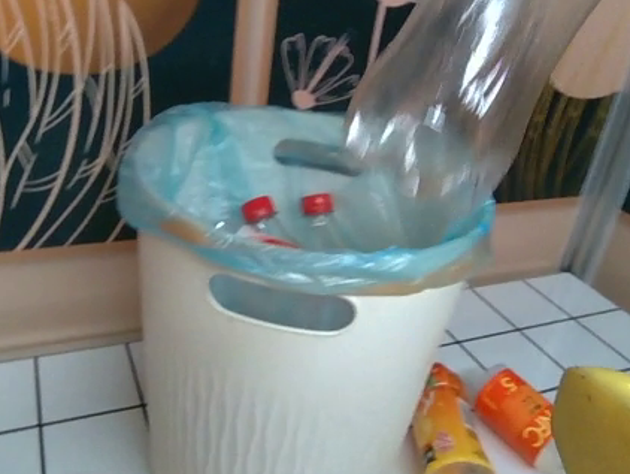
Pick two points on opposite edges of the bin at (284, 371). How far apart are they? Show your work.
Physical span ≈ 21.5 cm
Edge pixels: (144, 319), (448, 319)
Apparent span = 448 − 144 = 304 px
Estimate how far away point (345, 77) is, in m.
0.690
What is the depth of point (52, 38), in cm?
56.0
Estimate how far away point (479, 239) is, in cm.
36.9
